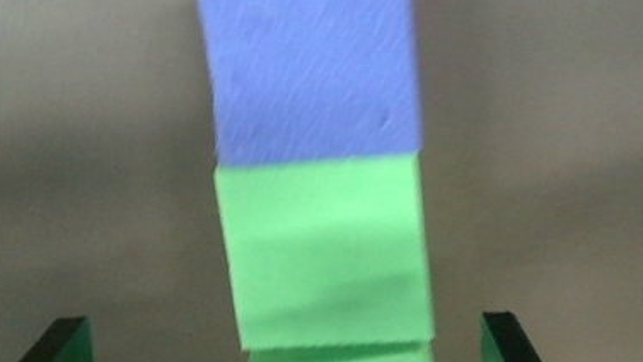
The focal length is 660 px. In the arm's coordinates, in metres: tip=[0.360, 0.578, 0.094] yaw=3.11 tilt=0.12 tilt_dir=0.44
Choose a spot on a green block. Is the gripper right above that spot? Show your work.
Green block: pixel (323, 251)
Going straight down, the gripper lands at: (311, 254)
Gap right in the image ≈ 0.004 m
Gap up in the image ≈ 0.000 m
Image right, in the arm's axes = (cos(yaw), sin(yaw)) = (cos(3.11), sin(3.11)) = (-1.000, 0.032)
Image up, in the arm's axes = (-sin(yaw), cos(yaw)) = (-0.032, -1.000)
Move = gap right · image right + gap up · image up = 0.004 · (-1.000, 0.032) + 0.000 · (-0.032, -1.000) = (-0.004, 0.000) m
Goal = tip + move = (0.360, 0.578) + (-0.004, 0.000) = (0.356, 0.578) m
Length of the move = √((-0.004)² + 0.000²) = 0.004 m
Lined up (within 0.02 m)? 0.004 < 0.02, so yes
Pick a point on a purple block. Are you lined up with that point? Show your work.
Purple block: pixel (309, 52)
Going straight down, the gripper lands at: (311, 254)
Gap right in the image ≈ 0.001 m
Gap up in the image ≈ 0.063 m
Image right, in the arm's axes = (cos(yaw), sin(yaw)) = (cos(3.11), sin(3.11)) = (-1.000, 0.032)
Image up, in the arm's axes = (-sin(yaw), cos(yaw)) = (-0.032, -1.000)
Move = gap right · image right + gap up · image up = 0.001 · (-1.000, 0.032) + 0.063 · (-0.032, -1.000) = (-0.003, -0.063) m
Goal = tip + move = (0.360, 0.578) + (-0.003, -0.063) = (0.357, 0.515) m
Length of the move = √((-0.003)² + (-0.063)²) = 0.063 m
Lined up (within 0.02 m)? 0.063 ≥ 0.02, so no
